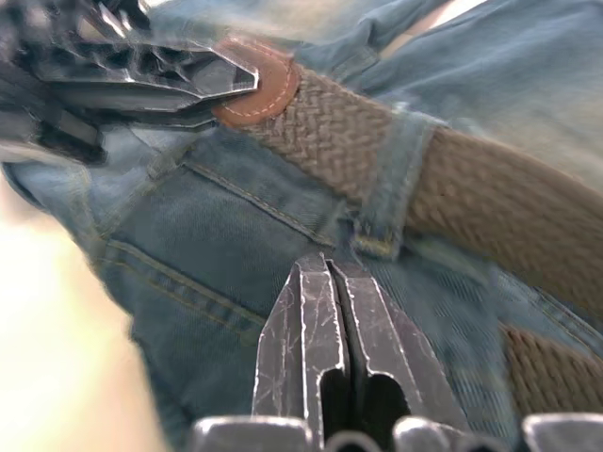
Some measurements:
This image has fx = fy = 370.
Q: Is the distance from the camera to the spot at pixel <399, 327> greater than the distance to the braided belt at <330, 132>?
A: Nope.
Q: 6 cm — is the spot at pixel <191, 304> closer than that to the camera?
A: Nope.
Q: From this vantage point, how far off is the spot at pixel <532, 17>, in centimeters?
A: 25.6 cm.
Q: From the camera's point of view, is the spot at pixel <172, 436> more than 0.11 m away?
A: Yep.
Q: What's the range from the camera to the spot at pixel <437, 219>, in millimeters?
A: 107 mm.
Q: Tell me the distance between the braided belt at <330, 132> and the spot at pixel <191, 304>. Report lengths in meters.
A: 0.089 m.
